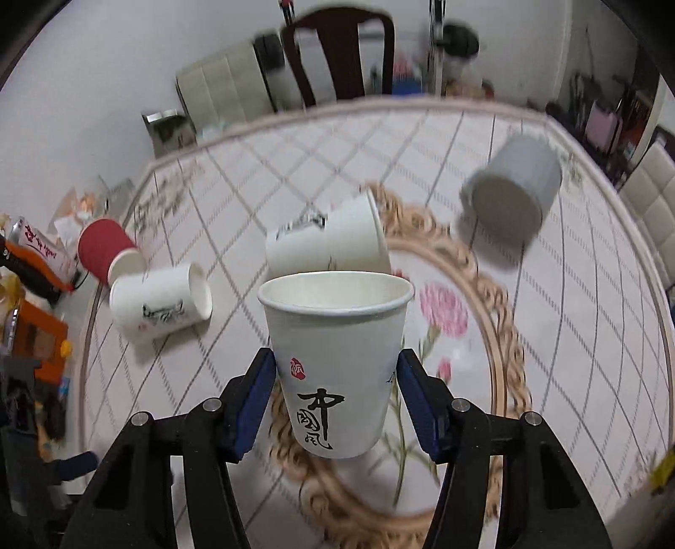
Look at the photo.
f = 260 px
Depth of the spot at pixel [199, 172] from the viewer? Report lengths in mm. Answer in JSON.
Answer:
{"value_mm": 363}
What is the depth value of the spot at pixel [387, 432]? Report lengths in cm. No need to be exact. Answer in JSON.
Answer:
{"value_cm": 17}
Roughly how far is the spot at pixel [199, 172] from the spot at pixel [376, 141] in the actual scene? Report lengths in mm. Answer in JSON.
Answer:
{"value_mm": 289}
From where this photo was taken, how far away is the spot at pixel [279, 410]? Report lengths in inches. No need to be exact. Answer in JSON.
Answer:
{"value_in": 7}
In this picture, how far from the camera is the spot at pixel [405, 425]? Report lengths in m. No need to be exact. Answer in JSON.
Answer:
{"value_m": 0.17}
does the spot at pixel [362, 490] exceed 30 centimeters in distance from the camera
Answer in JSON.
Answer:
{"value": false}
